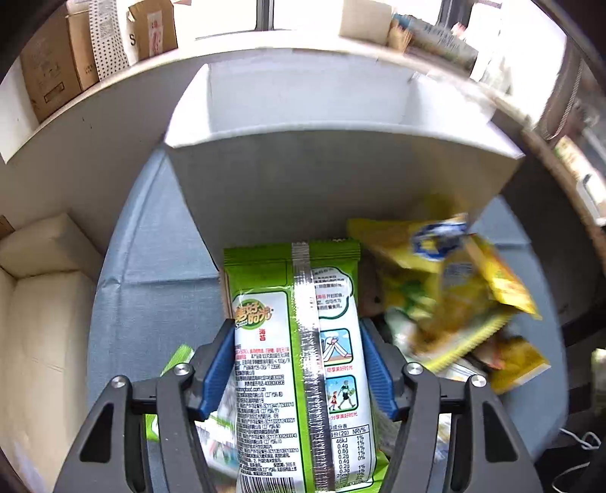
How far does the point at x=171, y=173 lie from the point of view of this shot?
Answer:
Somewhere near 24.5 centimetres.
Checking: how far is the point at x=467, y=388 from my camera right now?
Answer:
Roughly 6.0 centimetres from the viewpoint.
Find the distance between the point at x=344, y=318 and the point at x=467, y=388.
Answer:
Roughly 6.6 centimetres.
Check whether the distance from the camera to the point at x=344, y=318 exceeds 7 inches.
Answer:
no
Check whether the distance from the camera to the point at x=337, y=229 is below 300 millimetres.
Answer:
yes
